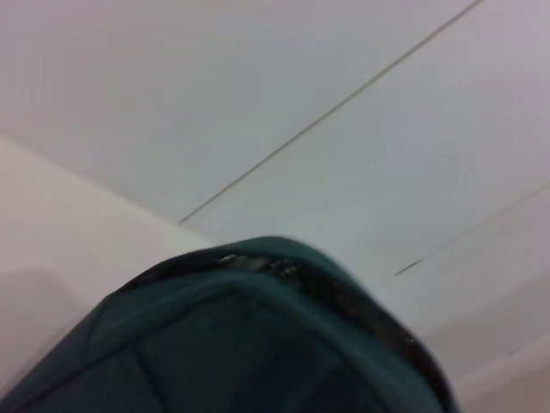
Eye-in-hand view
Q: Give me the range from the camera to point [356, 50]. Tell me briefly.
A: It's about 456 mm away.
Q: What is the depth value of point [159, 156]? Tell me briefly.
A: Depth: 477 mm.
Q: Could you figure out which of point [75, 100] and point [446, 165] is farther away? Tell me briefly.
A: It would be point [446, 165].
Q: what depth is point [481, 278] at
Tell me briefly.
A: About 914 mm from the camera.
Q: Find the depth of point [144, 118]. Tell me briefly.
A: The depth is 440 mm.
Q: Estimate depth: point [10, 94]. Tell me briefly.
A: 389 mm or so.
